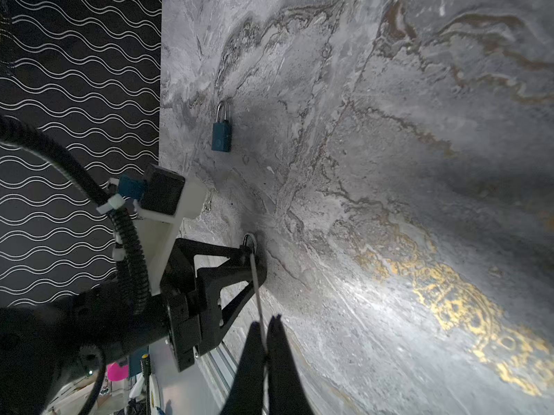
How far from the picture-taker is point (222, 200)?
12.80 inches

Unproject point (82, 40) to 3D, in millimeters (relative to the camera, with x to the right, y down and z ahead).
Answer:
(-472, -381, 532)

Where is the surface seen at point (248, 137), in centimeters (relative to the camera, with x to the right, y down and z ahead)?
(-3.5, -7.7, 27.0)

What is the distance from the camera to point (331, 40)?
0.572ft

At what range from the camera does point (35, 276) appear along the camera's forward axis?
0.557m

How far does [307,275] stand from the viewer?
20.2 centimetres

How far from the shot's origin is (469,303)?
11.9 centimetres

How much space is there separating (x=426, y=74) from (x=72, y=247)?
0.798 metres

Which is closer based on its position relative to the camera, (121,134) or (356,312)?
(356,312)

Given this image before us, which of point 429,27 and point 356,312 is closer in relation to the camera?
point 429,27

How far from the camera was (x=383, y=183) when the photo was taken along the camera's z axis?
14.8 cm

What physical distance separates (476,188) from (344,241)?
8.0cm

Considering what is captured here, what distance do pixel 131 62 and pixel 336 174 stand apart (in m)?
0.701

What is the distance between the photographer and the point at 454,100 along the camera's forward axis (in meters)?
0.119

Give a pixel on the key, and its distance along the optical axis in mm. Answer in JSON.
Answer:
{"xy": [257, 287], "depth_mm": 181}

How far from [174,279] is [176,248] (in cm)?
4.6

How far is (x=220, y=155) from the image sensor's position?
326 millimetres

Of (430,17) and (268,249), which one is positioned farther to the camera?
(268,249)
